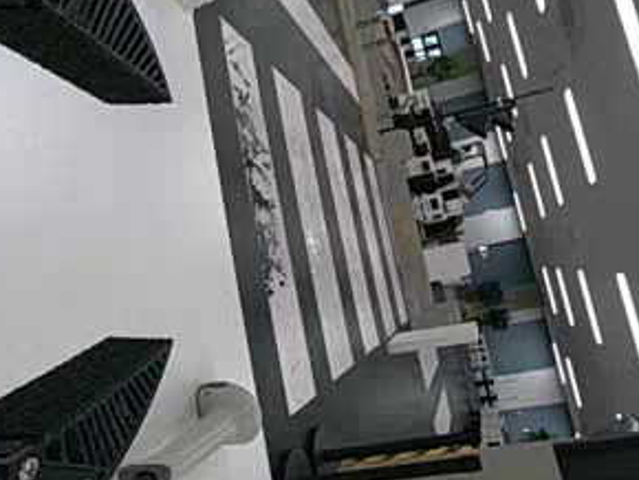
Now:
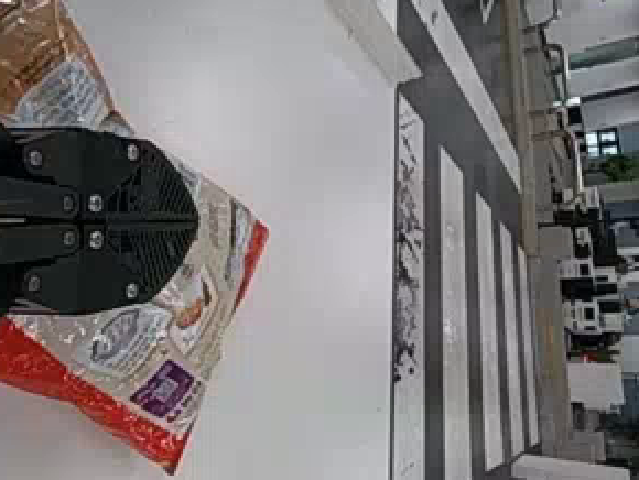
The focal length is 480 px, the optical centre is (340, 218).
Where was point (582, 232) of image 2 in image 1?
[419, 132]
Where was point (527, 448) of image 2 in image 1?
[399, 327]
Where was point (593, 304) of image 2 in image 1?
[437, 195]
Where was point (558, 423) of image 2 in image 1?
[422, 302]
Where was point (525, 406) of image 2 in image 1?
[391, 293]
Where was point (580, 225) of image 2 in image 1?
[417, 126]
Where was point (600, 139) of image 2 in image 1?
[425, 43]
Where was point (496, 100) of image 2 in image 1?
[322, 14]
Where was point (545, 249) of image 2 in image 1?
[389, 153]
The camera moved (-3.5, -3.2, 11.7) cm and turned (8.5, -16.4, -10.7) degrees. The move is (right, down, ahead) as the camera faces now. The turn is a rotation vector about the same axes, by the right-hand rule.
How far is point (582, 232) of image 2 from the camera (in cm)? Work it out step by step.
In image 1: (419, 132)
Lens distortion: small
Corrected for the turn = (419, 132) rotated by (-8.5, 16.4, 10.7) degrees = (578, 230)
Shift in x = 578 − 582 = -4 px, too small to triangulate
Depth by eye ≈ 832.8 cm
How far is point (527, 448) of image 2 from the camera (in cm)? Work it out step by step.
In image 1: (399, 327)
Lens distortion: small
Corrected for the turn = (399, 327) rotated by (-8.5, 16.4, 10.7) degrees = (522, 441)
Shift in y = 441 − 448 = -7 px, too small to triangulate
Depth by eye ≈ 484.6 cm
